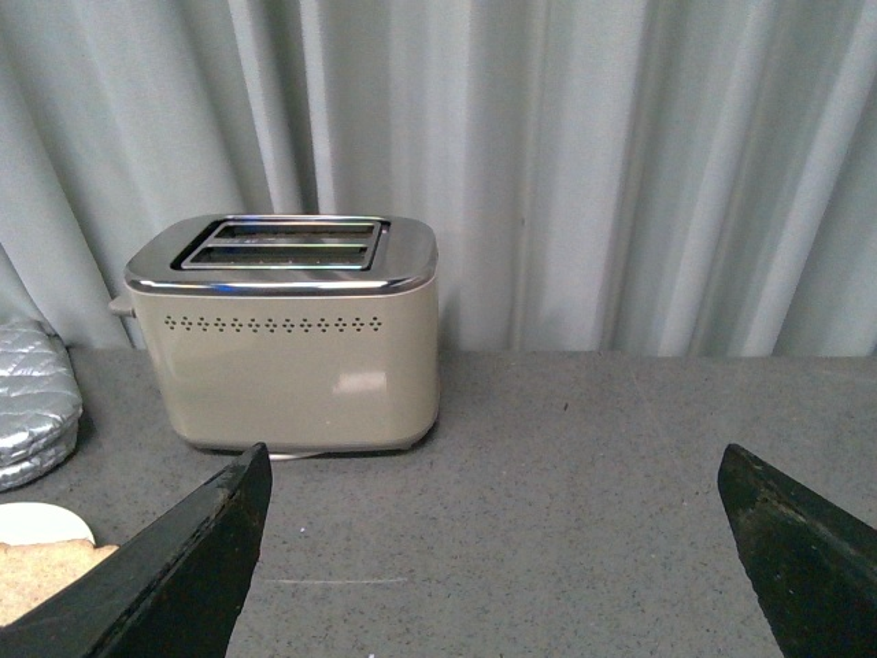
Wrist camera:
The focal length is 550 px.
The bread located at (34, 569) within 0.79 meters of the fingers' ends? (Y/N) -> Y
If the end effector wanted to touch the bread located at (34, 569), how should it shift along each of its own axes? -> 0.299 meters to the left; 0.270 meters down; 0.175 meters forward
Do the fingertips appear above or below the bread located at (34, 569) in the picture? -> above
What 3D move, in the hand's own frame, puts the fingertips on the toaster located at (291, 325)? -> 0.123 meters to the left; 0.134 meters down; 0.291 meters forward
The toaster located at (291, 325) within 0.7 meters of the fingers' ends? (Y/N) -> Y
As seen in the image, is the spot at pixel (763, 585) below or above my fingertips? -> below
